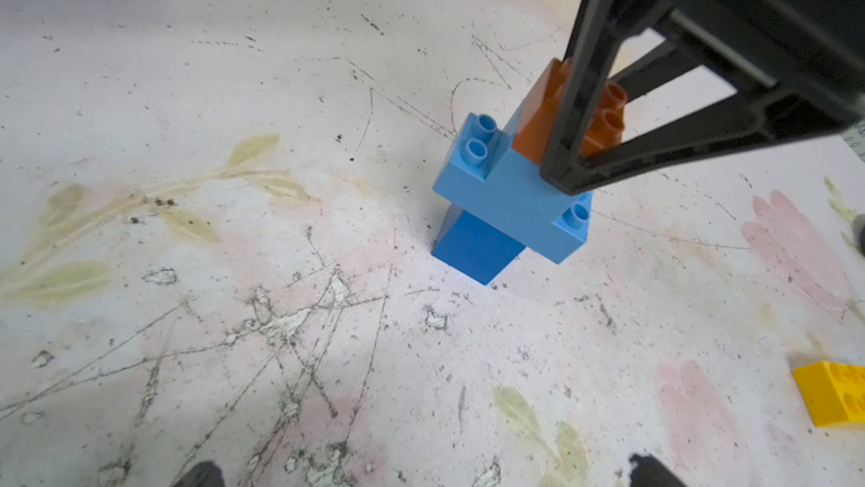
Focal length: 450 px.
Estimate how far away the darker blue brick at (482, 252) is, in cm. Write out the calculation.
Physical size: about 3.4 cm
Edge pixels: (441, 228), (506, 266)
Size in pixels = sqrt((506 - 441)^2 + (266 - 228)^2) = 75 px
Depth = focal length * physical size / size in pixels = 450 * 3.4 / 75 = 20.4 cm
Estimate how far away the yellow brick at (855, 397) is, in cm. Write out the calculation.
Physical size: about 3.3 cm
Edge pixels: (855, 365), (855, 425)
Size in pixels = 425 - 365 = 60 px
Depth = focal length * physical size / size in pixels = 450 * 3.3 / 60 = 24.8 cm
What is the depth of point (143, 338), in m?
0.157
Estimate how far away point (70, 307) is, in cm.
15.4
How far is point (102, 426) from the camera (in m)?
0.142
